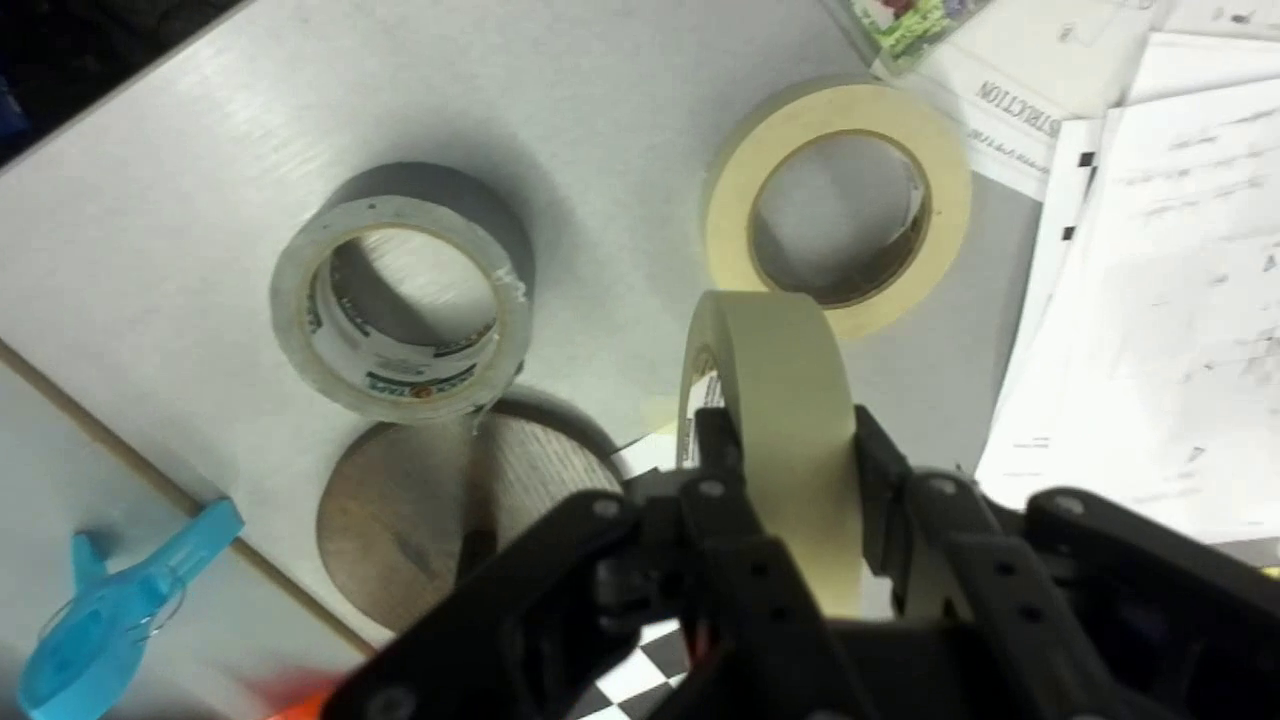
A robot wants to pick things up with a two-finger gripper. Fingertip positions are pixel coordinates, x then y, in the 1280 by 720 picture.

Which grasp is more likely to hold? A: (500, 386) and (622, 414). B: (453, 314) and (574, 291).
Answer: B

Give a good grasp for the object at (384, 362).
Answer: [[277, 223], [362, 264]]

